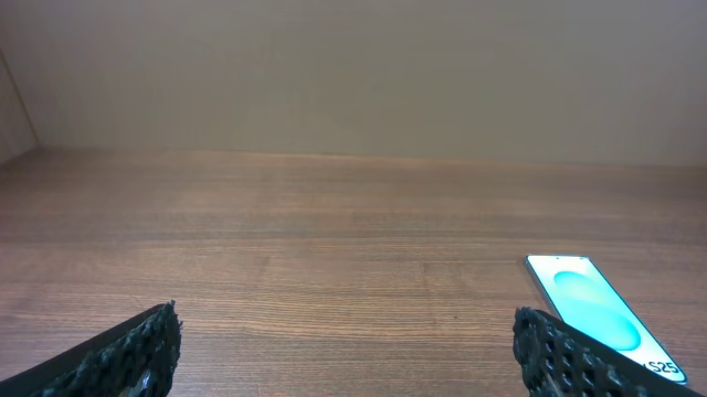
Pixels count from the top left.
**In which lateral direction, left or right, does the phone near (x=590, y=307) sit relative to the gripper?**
right

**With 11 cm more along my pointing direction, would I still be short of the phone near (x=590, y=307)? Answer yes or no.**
Yes.

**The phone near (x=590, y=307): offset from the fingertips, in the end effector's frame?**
21.6 cm to the right / 15.9 cm down / 17.7 cm forward.

